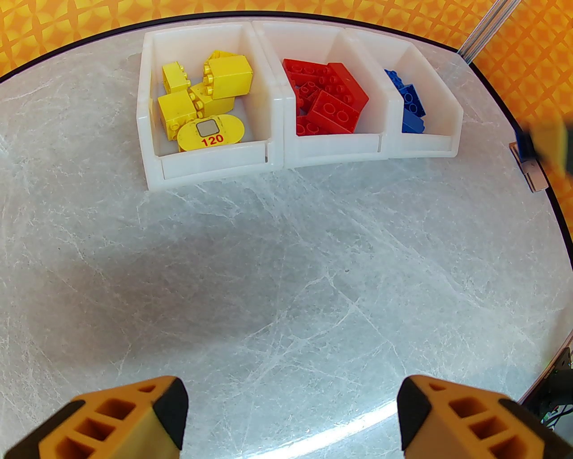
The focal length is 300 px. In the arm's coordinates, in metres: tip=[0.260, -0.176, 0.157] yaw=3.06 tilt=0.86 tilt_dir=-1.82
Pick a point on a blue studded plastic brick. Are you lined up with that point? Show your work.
Blue studded plastic brick: at (412, 102)
Where the gripper would land, going straight down: (233, 362)
Offset right in the picture ≈ 0.216 m
Offset up in the picture ≈ 0.307 m
Picture right, in the arm's axes = (cos(yaw), sin(yaw)) = (cos(3.06), sin(3.06)) = (-0.997, 0.082)
Picture up, in the arm's axes = (-sin(yaw), cos(yaw)) = (-0.082, -0.997)
Move = offset right × picture right + offset up × picture up = 0.216 × (-0.997, 0.082) + 0.307 × (-0.082, -0.997) = (-0.241, -0.288) m
Target = tip + move = (0.260, -0.176) + (-0.241, -0.288) = (0.019, -0.464) m
Length of the move = √((-0.241)² + (-0.288)²) = 0.376 m
Lined up (within 0.02 m)? 0.376 ≥ 0.02, so no
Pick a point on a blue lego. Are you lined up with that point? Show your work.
Blue lego: at (412, 125)
Where the gripper would land, going straight down: (233, 362)
Offset right in the picture ≈ 0.196 m
Offset up in the picture ≈ 0.254 m
Picture right, in the arm's axes = (cos(yaw), sin(yaw)) = (cos(3.06), sin(3.06)) = (-0.997, 0.082)
Picture up, in the arm's axes = (-sin(yaw), cos(yaw)) = (-0.082, -0.997)
Move = offset right × picture right + offset up × picture up = 0.196 × (-0.997, 0.082) + 0.254 × (-0.082, -0.997) = (-0.216, -0.237) m
Target = tip + move = (0.260, -0.176) + (-0.216, -0.237) = (0.044, -0.413) m
Length of the move = √((-0.216)² + (-0.237)²) = 0.321 m
Lined up (within 0.02 m)? 0.321 ≥ 0.02, so no
